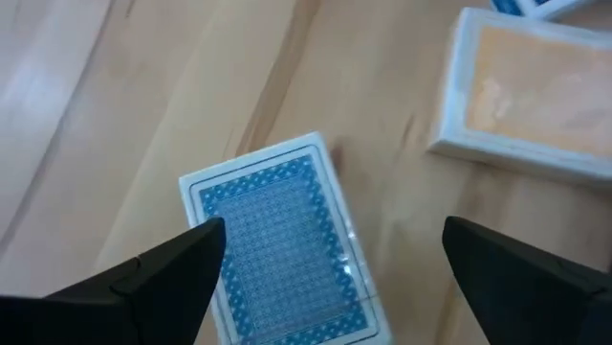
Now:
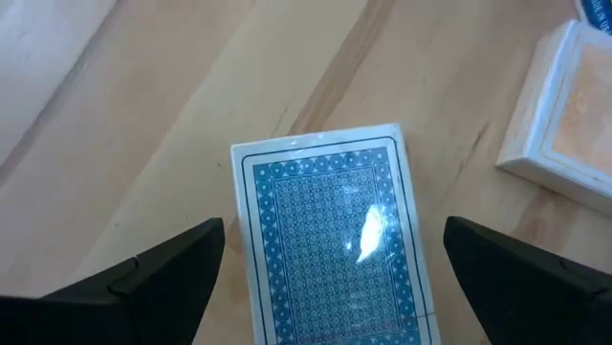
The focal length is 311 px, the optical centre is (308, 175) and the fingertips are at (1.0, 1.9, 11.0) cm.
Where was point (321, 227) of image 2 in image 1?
[264, 233]
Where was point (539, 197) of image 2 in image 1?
[475, 173]
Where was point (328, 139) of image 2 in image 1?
[259, 157]
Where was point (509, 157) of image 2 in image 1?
[432, 141]
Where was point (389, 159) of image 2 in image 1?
[314, 164]
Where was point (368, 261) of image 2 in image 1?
[309, 256]
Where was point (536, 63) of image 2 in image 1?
[446, 51]
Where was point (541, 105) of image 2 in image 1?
[450, 89]
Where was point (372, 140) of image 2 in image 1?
[297, 150]
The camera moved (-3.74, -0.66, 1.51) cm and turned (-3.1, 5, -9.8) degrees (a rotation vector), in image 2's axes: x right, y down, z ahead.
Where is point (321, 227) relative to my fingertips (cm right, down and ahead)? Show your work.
In image 1: (264, 233)
Lens distortion: small
With the camera's turn undone = (264, 233) rotated by (3.1, -5, 9.8) degrees = (229, 206)
Shift in x = 229 - 321 = -92 px
Pixels from centre = 229 - 308 = -79 px
Depth = (focal length * move right - pixels from centre * move ahead) / shift = (311 * (-3.74) - (-79) * 1.51) / (-92) = (-1163.14 - (-119.29)) / (-92) = -1043.85 / (-92) = 11.3 cm
Right of the camera = (x - centre x) * depth / focal length = (321 - 308) * 11.3 / 311 = 0.5 cm
Down from the camera = (y - centre y) * depth / focal length = (227 - 175) * 11.3 / 311 = 1.9 cm
From the fingertips = (right, down, depth) - fingertips = (0.5, 1.9, 11.3) - (1.0, 1.9, 11.0) = (-0.5, 0.0, 0.3) cm
Is that point where the fingertips would close? yes
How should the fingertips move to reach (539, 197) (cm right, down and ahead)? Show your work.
In image 1: (475, 173)
Lens distortion: small
With the camera's turn undone = (475, 173) rotated by (3.1, -5, 9.8) degrees = (441, 182)
Shift in x = 441 - 539 = -98 px
Pixels from centre = 441 - 308 = 133 px
Depth = (focal length * move right - pixels from centre * move ahead) / shift = (311 * (-3.74) - 133 * 1.51) / (-98) = (-1163.14 - 200.83) / (-98) = -1363.97 / (-98) = 13.9 cm
Right of the camera ≈ 10.5 cm
Down from the camera ≈ 1.0 cm
From the fingertips = (right, down, depth) - fingertips = (10.5, 1.0, 13.9) - (1.0, 1.9, 11.0) = (9.5, -0.9, 2.9) cm
Is that point where the fingertips would close? no
